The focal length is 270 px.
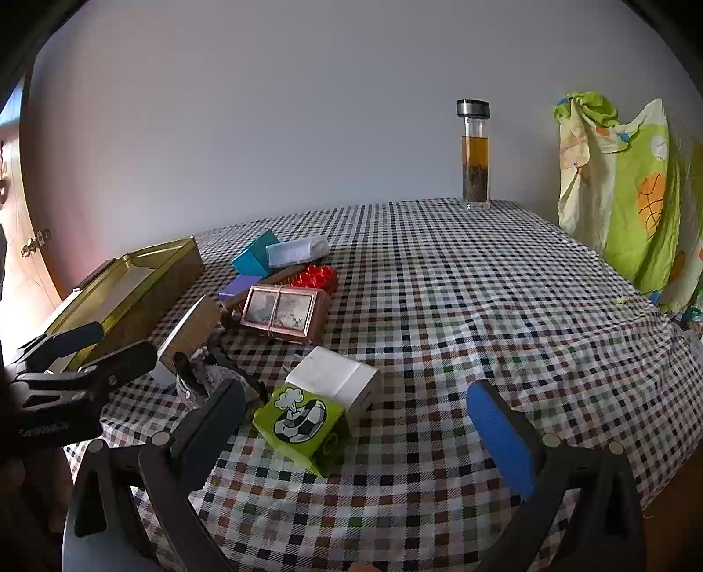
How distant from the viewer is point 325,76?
0.378 meters

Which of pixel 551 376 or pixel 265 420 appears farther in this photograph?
pixel 551 376

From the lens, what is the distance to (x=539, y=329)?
0.602 ft

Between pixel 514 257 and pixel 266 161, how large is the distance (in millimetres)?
483

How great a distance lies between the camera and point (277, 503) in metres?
0.106

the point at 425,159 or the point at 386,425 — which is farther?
the point at 425,159

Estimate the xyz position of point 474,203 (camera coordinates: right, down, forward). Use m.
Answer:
(0.230, -0.189, 0.455)

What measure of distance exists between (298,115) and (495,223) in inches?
16.31

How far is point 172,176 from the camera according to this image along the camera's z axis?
0.477 meters

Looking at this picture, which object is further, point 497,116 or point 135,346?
point 497,116

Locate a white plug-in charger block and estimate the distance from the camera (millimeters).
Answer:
[338,378], 150 millimeters

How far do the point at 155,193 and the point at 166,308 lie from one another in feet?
1.454

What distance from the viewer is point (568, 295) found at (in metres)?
0.215

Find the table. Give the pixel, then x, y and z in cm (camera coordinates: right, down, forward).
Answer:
(439,281), at (8.5, -2.1, 26.0)

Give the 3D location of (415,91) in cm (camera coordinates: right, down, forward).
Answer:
(11.9, -40.7, 39.3)

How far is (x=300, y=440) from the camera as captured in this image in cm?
10.8

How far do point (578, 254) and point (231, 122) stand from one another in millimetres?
663

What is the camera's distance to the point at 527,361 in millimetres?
161

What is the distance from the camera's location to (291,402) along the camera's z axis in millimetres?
127
